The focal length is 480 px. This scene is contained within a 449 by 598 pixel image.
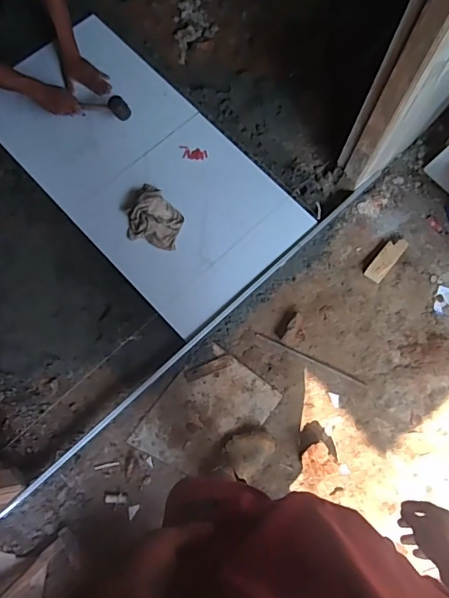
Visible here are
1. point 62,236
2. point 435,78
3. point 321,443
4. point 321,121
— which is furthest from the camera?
point 321,121

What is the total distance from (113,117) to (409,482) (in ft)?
4.71

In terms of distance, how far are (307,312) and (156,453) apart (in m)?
0.64

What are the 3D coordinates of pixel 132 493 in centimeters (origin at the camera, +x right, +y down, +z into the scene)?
(-26.1, 55.2, 136.3)

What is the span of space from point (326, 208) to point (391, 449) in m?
0.79

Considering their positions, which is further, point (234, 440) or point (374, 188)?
point (374, 188)

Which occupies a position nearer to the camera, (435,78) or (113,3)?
(435,78)

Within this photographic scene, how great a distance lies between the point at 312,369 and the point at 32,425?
0.85 m

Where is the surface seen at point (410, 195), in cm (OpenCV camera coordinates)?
(63.7, -35.3, 164.3)

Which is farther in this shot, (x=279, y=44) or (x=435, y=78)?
(x=279, y=44)

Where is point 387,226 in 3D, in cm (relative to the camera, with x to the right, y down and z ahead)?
(55.1, -24.4, 162.5)

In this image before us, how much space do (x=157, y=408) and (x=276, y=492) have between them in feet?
1.37

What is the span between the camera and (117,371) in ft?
4.77

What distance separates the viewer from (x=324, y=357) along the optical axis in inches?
58.88

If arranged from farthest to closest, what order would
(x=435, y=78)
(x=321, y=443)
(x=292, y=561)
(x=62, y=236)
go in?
(x=62, y=236) → (x=321, y=443) → (x=435, y=78) → (x=292, y=561)

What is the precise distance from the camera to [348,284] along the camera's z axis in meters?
1.58

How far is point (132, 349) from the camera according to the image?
4.808 ft

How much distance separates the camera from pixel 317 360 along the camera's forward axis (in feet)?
4.90

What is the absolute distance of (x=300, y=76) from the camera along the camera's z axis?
1.78m

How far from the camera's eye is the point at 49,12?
1.54m

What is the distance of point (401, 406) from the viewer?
55.72 inches

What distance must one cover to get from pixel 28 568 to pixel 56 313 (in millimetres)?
706

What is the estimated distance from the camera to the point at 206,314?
4.913ft
